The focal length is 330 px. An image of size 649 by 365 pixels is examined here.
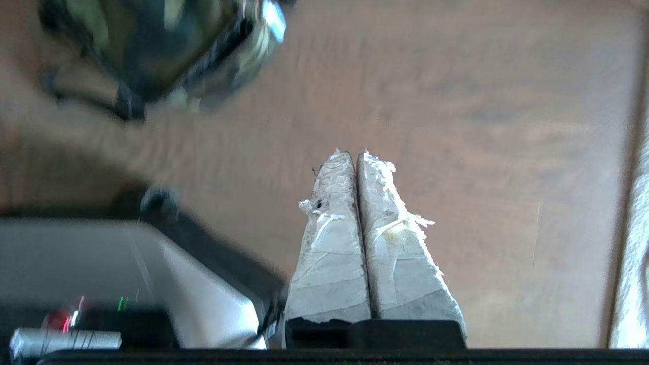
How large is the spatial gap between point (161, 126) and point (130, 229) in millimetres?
293

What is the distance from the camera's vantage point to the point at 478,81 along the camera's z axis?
0.539 m

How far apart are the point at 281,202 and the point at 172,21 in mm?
323

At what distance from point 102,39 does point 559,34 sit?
0.667 metres

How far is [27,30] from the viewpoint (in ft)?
1.872

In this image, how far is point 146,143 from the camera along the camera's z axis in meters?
0.588

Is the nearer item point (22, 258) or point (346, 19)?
point (22, 258)

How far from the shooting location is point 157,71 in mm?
402

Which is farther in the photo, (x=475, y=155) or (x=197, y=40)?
(x=475, y=155)

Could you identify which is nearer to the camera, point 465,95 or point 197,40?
point 197,40

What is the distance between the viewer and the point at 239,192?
59.2 centimetres

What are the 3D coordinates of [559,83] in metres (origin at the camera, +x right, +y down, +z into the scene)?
(0.387, -0.168, 0.531)

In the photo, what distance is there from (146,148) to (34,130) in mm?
215

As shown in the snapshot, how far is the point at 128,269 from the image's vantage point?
36.0 cm

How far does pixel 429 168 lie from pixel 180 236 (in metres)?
0.407

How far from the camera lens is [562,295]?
1.947 feet

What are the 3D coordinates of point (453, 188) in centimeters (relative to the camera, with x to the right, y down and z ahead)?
(22.5, 0.6, 56.9)

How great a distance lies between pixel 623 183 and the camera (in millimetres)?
554

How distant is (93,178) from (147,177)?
0.348ft

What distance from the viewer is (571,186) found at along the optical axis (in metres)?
0.557

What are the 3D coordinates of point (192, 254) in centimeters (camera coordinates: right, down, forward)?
(-14.7, 7.6, 35.9)
